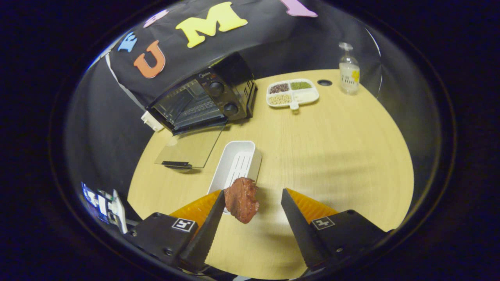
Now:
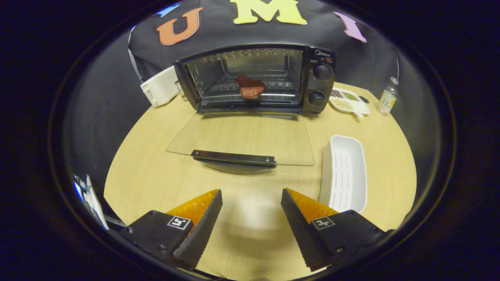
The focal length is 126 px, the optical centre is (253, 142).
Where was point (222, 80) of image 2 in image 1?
[193, 102]
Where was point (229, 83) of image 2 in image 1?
[192, 108]
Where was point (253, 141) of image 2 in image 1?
[197, 151]
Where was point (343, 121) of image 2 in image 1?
[277, 118]
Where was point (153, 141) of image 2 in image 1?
[156, 157]
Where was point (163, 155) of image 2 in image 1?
[160, 165]
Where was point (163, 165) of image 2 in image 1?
[160, 171]
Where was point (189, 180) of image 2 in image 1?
[168, 178]
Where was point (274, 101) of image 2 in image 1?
[210, 118]
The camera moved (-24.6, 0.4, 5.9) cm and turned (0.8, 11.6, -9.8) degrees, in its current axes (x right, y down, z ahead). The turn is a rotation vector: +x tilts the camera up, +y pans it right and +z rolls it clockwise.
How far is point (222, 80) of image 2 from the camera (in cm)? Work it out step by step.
In image 1: (193, 102)
Lens distortion: too large to triangulate
Estimated depth ~ 40.1 cm
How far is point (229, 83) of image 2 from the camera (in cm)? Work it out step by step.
In image 1: (192, 108)
Lens distortion: too large to triangulate
Estimated depth ~ 36.2 cm
